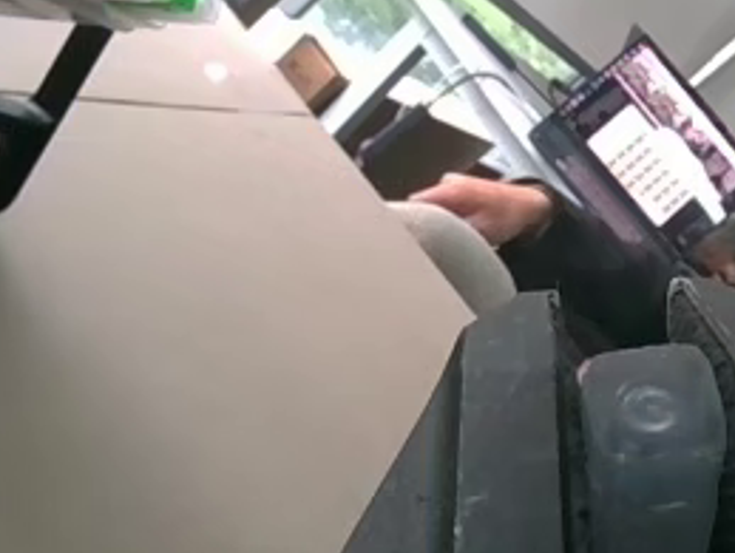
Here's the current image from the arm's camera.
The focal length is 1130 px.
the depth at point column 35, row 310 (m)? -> Around 0.361 m.
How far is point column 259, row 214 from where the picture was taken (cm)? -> It's roughly 53.8 cm from the lens.
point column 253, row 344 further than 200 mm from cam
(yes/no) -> Yes.
